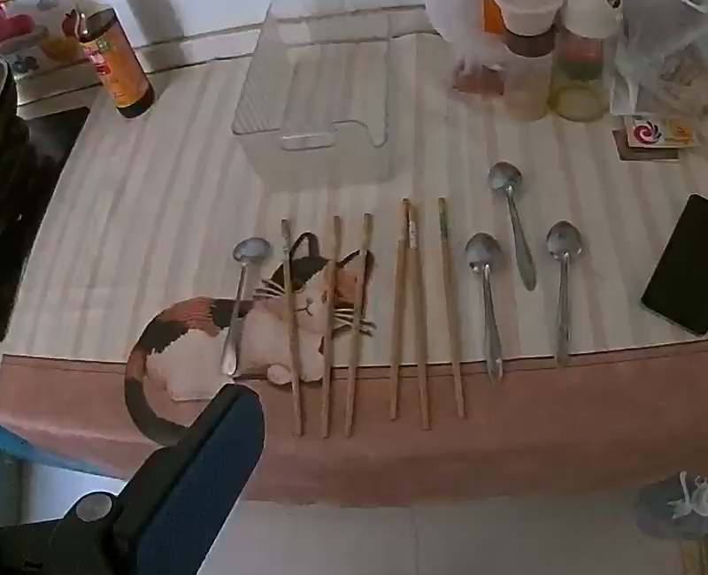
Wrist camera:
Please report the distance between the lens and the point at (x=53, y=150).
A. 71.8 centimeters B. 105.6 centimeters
A
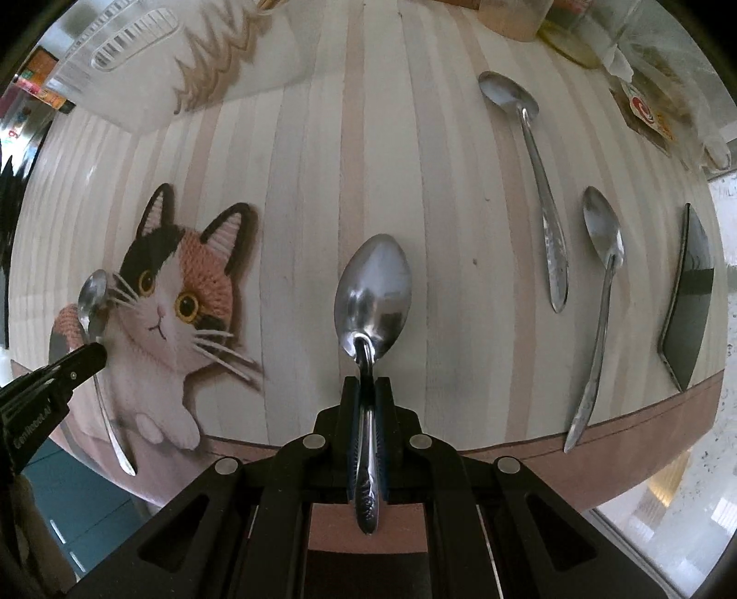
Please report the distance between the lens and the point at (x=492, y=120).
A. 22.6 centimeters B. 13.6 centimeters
B
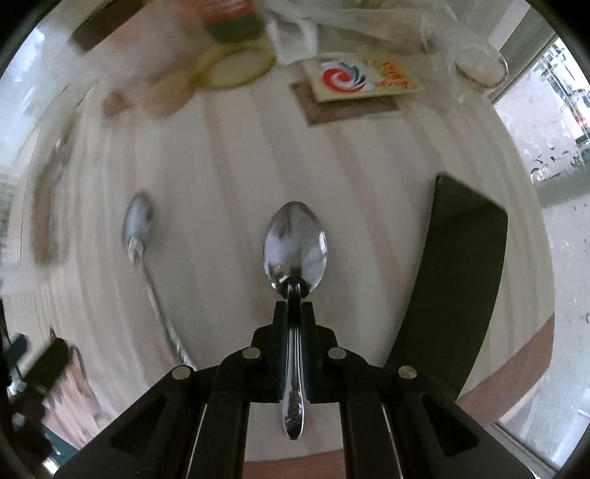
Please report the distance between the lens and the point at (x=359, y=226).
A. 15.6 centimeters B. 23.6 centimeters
A
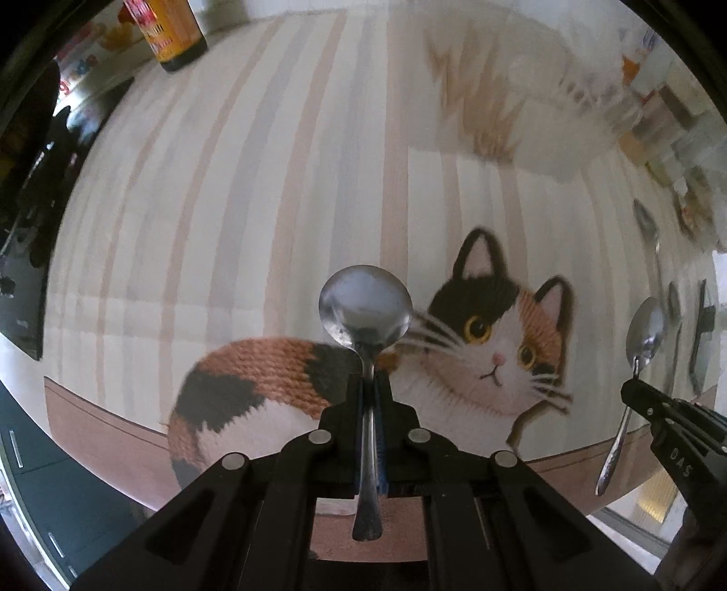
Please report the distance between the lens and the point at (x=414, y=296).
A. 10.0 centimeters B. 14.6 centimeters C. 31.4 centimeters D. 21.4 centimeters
B
